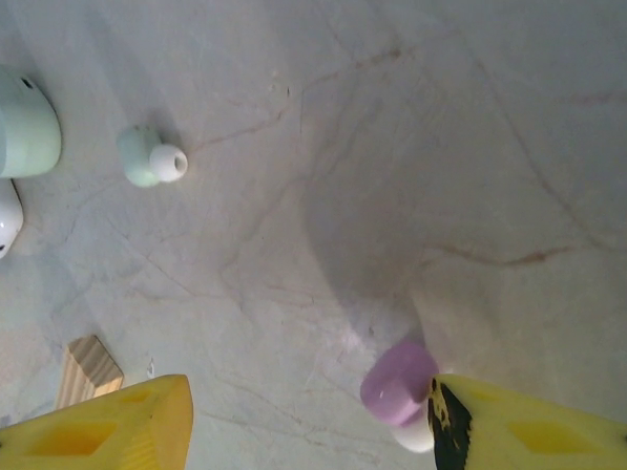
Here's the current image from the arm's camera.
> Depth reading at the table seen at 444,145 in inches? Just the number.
3.6
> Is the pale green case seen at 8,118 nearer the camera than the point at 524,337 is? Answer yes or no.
no
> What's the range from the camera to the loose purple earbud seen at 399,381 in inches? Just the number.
3.9
